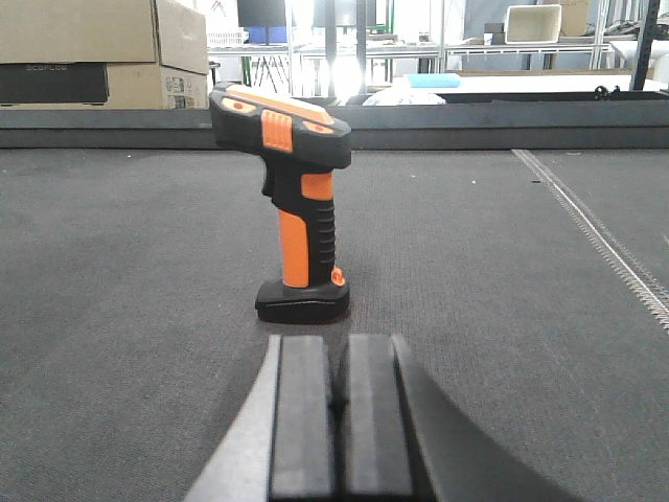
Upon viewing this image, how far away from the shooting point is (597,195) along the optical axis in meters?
0.697

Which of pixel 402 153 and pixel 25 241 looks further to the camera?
pixel 402 153

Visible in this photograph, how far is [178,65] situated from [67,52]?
20.7 centimetres

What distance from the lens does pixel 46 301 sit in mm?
470

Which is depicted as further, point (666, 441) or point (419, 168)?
point (419, 168)

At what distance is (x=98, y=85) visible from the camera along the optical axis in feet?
3.411

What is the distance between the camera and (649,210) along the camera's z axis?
2.079 feet

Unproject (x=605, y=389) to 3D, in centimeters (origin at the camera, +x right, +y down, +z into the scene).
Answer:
(17.3, 9.8, 33.3)

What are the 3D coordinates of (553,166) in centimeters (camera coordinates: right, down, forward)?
(34.9, -10.7, 82.6)

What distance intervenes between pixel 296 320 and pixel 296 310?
0.010 metres

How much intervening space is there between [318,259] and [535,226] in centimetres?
31.3

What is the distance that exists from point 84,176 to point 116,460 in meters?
0.690

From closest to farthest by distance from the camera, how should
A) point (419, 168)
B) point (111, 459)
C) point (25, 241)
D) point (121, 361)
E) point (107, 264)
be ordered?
point (111, 459)
point (121, 361)
point (107, 264)
point (25, 241)
point (419, 168)

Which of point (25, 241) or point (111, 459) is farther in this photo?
point (25, 241)

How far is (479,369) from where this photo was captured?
1.164 ft

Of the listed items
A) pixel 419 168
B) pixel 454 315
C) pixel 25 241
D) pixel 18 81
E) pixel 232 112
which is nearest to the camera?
pixel 232 112

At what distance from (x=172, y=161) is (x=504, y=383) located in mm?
770

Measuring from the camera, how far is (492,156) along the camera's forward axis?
90.5cm

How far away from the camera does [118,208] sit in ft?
2.332

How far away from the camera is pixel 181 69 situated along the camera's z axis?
110.6 centimetres

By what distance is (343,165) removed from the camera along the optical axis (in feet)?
1.190

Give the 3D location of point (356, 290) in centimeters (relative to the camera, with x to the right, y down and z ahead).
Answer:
(2.2, 5.0, 46.7)

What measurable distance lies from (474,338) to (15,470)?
302mm
